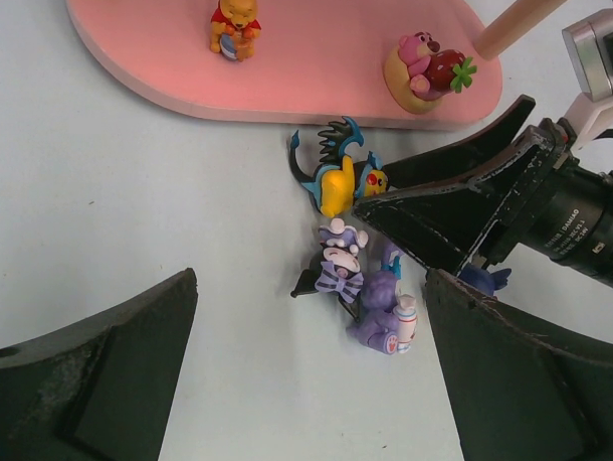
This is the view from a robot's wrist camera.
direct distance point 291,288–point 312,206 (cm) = 6.4
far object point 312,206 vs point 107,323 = point 312,206
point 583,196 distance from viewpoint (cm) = 21.7
